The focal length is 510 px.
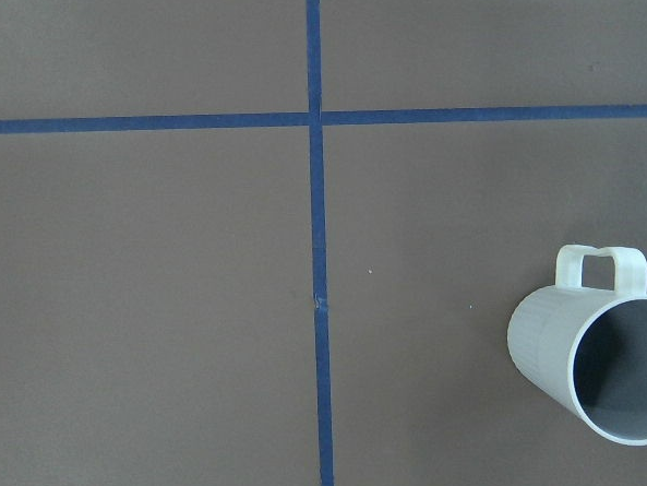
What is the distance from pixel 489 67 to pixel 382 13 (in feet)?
0.29

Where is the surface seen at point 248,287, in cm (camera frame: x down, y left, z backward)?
(3.2, 5.5, -36.8)

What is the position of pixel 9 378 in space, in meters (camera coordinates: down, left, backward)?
(0.097, 0.226, -0.363)

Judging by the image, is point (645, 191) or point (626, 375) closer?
point (626, 375)

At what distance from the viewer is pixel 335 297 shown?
370 millimetres

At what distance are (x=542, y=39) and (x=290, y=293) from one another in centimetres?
26.2

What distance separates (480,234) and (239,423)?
22.3 centimetres

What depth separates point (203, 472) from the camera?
0.37 metres

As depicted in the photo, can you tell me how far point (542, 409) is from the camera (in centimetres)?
37.4

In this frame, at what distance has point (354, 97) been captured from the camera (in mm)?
369

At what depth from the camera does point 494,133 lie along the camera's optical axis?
372 mm

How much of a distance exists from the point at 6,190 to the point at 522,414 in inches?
16.07

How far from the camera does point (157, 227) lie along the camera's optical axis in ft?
1.20

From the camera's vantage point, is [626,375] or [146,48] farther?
[146,48]

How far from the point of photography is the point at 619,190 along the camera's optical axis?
0.37 m

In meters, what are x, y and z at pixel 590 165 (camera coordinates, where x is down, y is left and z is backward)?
(-0.057, -0.197, -0.374)

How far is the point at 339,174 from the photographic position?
36.9 centimetres

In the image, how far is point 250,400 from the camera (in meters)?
0.37

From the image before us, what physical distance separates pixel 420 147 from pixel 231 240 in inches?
6.02

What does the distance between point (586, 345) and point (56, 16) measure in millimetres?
451
